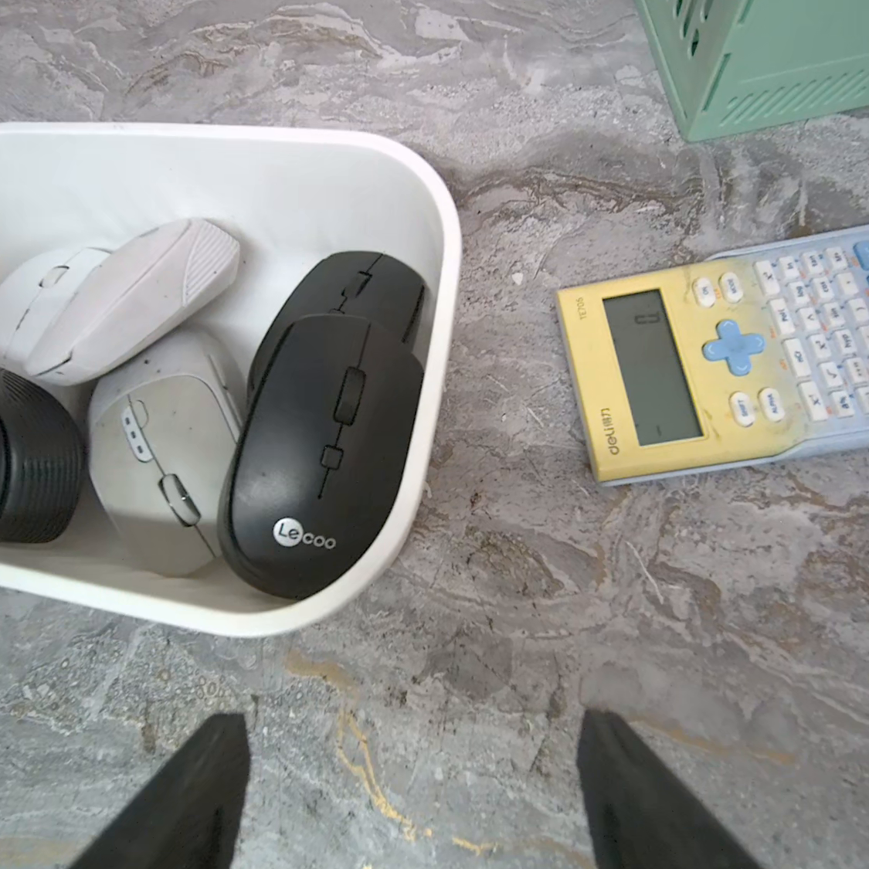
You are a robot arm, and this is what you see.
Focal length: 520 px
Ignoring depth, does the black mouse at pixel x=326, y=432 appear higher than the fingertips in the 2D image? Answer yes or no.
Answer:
Yes.
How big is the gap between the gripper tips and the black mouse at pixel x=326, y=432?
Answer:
9.9 centimetres.
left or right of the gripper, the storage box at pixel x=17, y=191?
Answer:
Left.
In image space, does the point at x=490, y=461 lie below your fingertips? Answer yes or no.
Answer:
No.
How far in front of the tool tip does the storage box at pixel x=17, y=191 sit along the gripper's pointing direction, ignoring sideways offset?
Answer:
18.8 centimetres.
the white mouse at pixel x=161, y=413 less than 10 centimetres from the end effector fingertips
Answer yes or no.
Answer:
No.
